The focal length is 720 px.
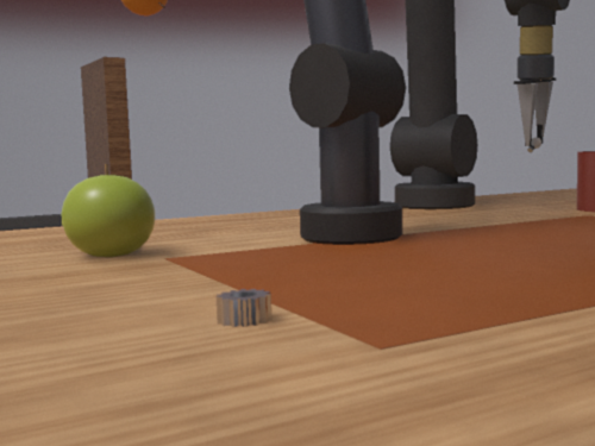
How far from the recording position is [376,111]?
718mm

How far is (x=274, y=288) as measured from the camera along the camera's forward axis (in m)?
0.500

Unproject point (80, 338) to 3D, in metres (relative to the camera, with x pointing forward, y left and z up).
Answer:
(0.390, 0.112, -0.060)

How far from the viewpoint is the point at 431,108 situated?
3.433ft

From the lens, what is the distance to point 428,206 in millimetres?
1039

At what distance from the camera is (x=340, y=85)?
68.2 centimetres

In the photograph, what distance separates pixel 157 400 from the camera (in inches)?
11.37

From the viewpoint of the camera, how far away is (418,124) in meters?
1.061

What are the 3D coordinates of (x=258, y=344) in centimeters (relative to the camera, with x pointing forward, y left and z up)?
(36.2, 1.9, -6.0)

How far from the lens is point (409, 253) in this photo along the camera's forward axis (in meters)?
0.631

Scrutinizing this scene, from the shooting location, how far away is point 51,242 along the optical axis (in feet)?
2.635
